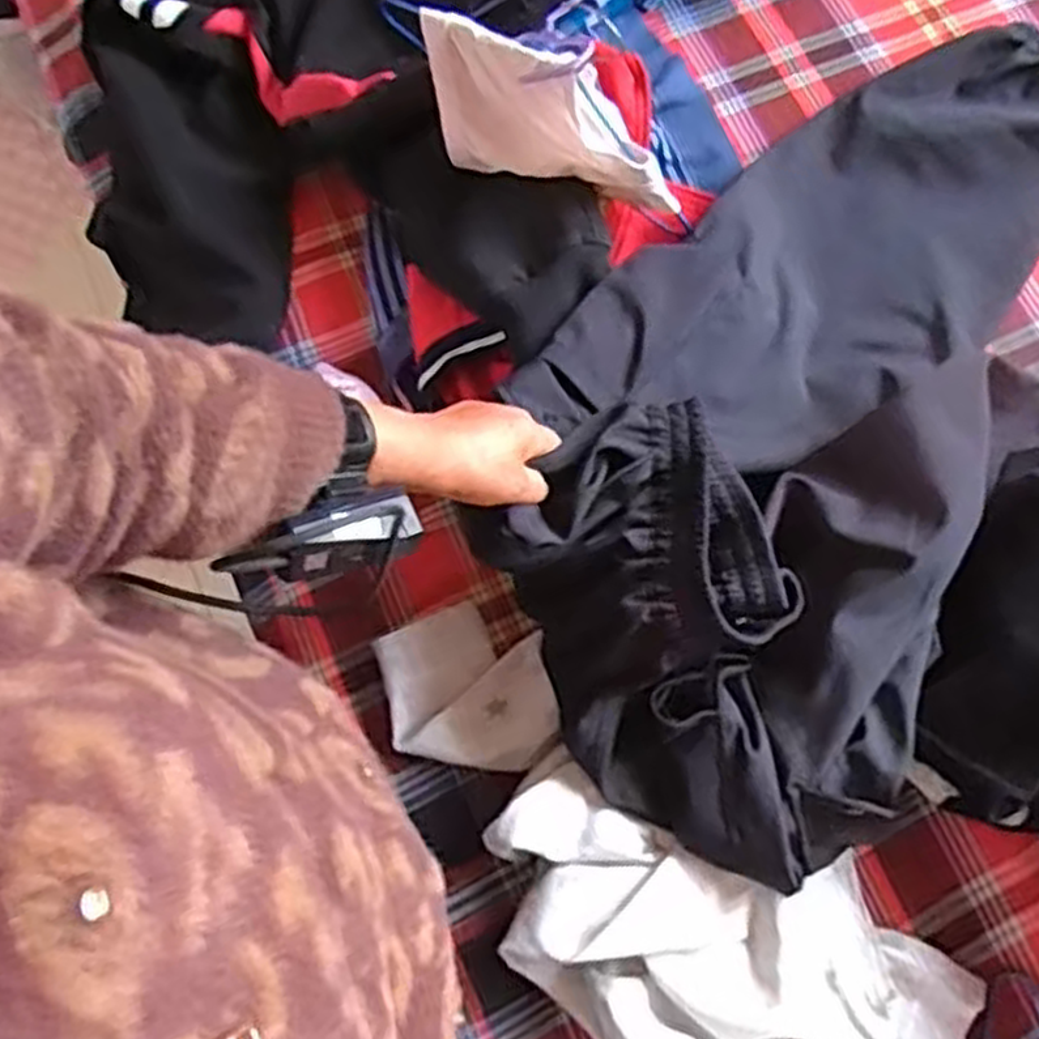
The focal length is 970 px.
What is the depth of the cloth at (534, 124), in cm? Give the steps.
Endpoints: (420, 10), (680, 214)
Actual size ≈ 24.6 cm
Size in pixels = sqrt((680 - 420)^2 + (214 - 10)^2) = 330 px
Distance = focal length * actual size / size in pixels = 970 * 24.6 / 330 = 72.3 cm
